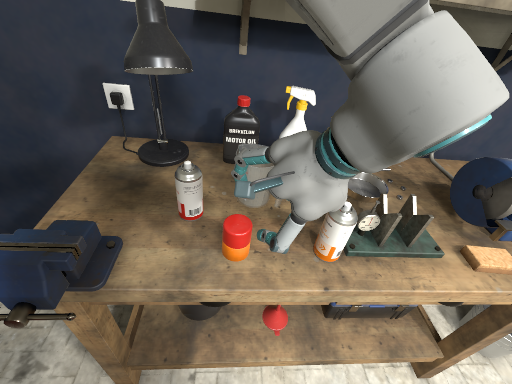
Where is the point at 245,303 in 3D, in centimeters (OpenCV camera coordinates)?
(-2.8, 29.7, 66.5)

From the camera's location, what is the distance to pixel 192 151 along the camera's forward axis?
3.004 ft

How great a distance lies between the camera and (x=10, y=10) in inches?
27.35

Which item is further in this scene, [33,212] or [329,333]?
[33,212]

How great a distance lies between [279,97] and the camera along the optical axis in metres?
0.888

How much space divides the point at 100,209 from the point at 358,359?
43.51 inches

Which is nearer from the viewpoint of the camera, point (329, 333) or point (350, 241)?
point (350, 241)

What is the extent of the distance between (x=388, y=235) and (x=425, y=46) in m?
0.526

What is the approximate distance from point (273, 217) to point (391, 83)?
54.3 cm

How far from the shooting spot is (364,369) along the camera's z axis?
121.0 centimetres

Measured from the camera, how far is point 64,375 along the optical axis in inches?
42.07

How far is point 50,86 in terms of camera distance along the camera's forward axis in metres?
0.824

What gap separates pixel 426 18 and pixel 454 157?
1206 mm

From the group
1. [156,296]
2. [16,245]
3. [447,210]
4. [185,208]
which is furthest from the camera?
[447,210]

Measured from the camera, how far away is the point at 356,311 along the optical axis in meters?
1.095

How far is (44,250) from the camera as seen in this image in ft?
1.308

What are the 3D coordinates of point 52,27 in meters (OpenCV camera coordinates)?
(-0.590, -0.477, 0.724)

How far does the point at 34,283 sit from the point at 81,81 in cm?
70.1

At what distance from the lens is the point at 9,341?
1141 millimetres

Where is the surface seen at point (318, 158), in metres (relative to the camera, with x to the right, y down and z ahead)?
(0.066, -0.036, 0.265)

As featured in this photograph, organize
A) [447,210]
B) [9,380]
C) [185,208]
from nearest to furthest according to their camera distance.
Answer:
1. [185,208]
2. [447,210]
3. [9,380]

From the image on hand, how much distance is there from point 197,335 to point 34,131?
99.7 centimetres

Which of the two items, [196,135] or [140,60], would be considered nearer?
[140,60]
